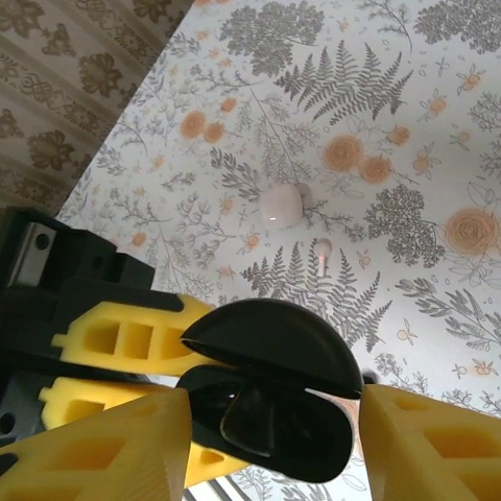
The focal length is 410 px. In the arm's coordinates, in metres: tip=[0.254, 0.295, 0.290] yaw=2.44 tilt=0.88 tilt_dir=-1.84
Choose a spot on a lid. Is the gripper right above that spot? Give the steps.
Lid: pixel (278, 341)
Spot straight below the gripper: (279, 405)
Error right in the picture ≈ 0.001 m
Error up in the picture ≈ 0.014 m
Picture right, in the arm's axes = (cos(yaw), sin(yaw)) = (cos(2.44), sin(2.44)) = (-0.764, 0.645)
Picture up, in the arm's axes = (-sin(yaw), cos(yaw)) = (-0.645, -0.764)
Move = error right × picture right + error up × picture up = 0.001 × (-0.764, 0.645) + 0.014 × (-0.645, -0.764) = (-0.010, -0.010) m
New position = tip + move = (0.254, 0.295) + (-0.010, -0.010) = (0.244, 0.285) m
Length of the move = √((-0.010)² + (-0.010)²) = 0.014 m
Lined up (within 0.02 m)? 0.014 < 0.02, so yes
